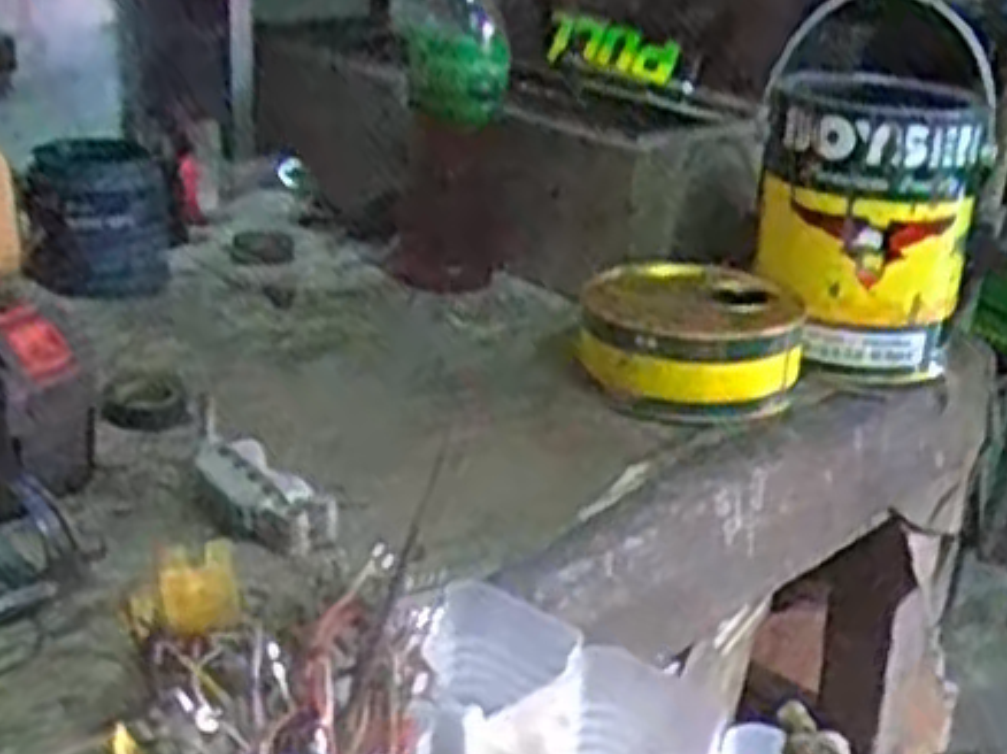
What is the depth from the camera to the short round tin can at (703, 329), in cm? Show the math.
Opposite edges: (576, 331), (803, 345)
True size parallel to the image plane ≈ 16.7 cm
Size in pixels = √((803 - 576)² + (345 - 331)²) = 227 px
Focal length ≈ 1420 px
Depth = focal length · true size / size in pixels = 1420 · 16.7 / 227 = 104.5 cm
